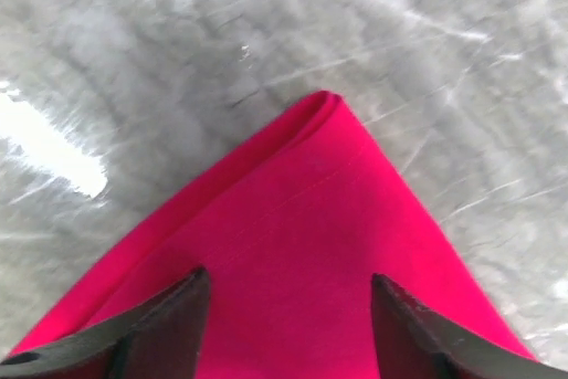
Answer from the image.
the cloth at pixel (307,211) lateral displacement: right by 0.007 m
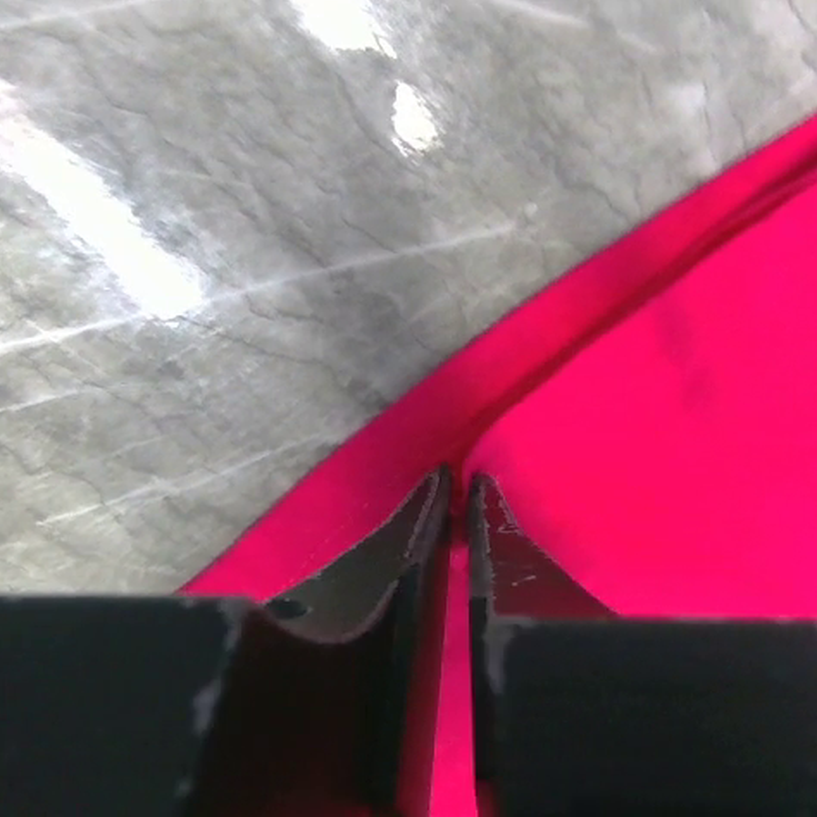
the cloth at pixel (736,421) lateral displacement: right by 0.067 m
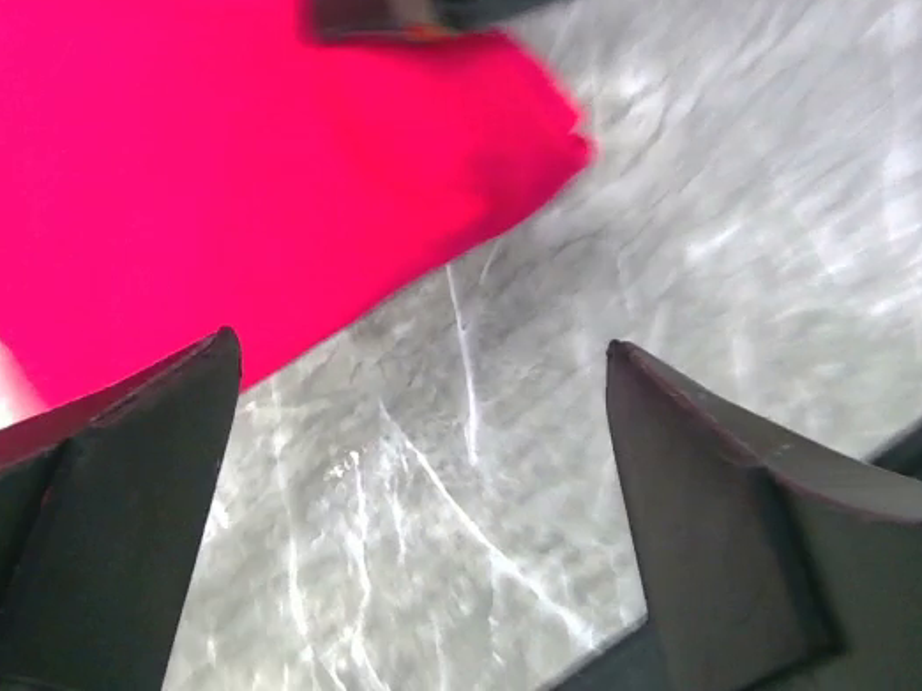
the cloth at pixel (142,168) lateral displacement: left by 0.111 m
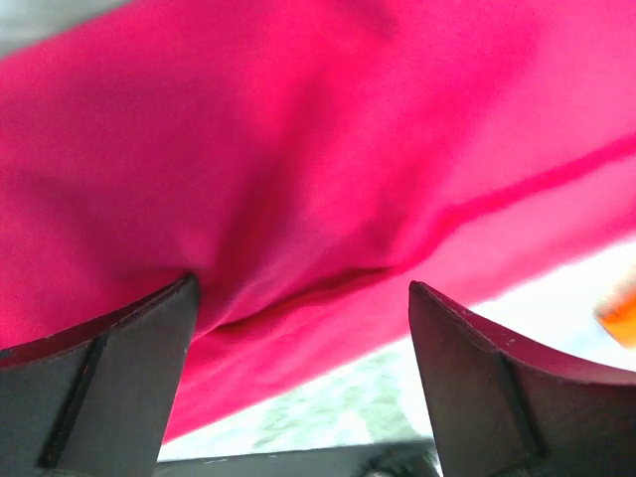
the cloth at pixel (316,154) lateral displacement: right by 0.005 m
